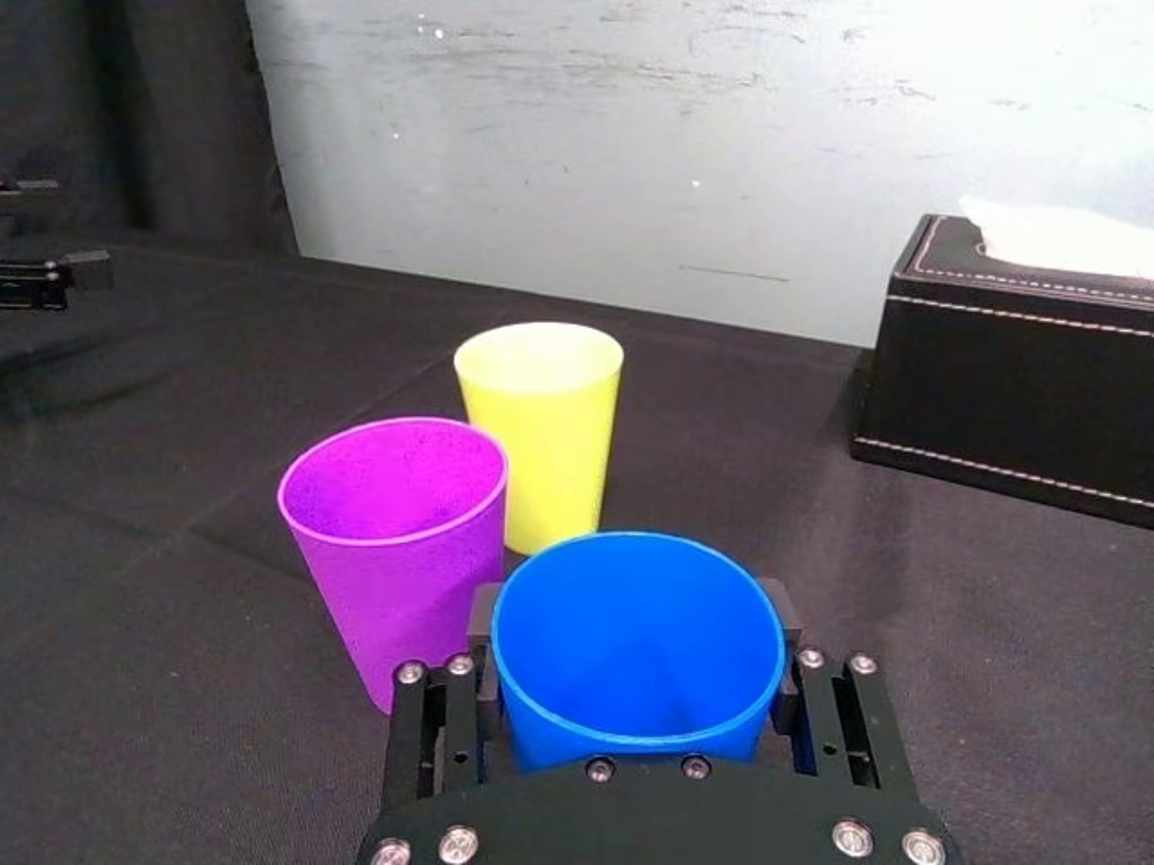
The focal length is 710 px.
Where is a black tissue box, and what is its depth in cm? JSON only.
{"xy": [1010, 379], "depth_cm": 30.0}
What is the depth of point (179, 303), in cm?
56.3
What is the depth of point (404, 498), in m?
0.241
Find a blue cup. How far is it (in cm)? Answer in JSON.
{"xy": [637, 649], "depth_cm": 19.2}
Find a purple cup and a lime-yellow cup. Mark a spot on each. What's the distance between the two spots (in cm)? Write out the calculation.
Purple cup: at (397, 541), depth ≈ 17.6 cm
Lime-yellow cup: at (541, 435), depth ≈ 25.1 cm
Gap in the image plane ≈ 4.2 cm
Depth gap = 25.1 - 17.6 = 7.5 cm
Total distance = sqrt(gap in the image plane^2 + depth gap^2) = sqrt(4.2^2 + 7.5^2) = 8.6 cm
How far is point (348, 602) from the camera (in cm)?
19.3
